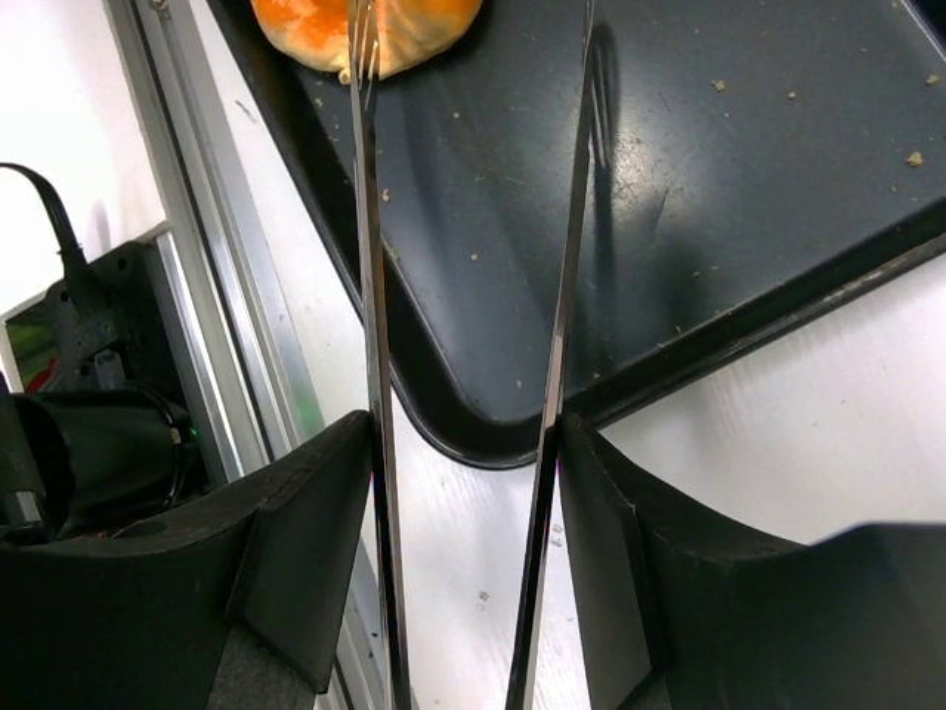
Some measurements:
how far is the hand from the bread at the finger tips
Answer in cm. Answer in JSON.
=> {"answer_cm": 19.5}
hmm, the tray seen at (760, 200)... left of my hand or right? Answer in JSON.
=> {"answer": "right"}
How deep is the tray relative to the fingertips, in the gripper's pointing direction? Answer in cm. Answer in JSON.
=> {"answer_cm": 9.5}
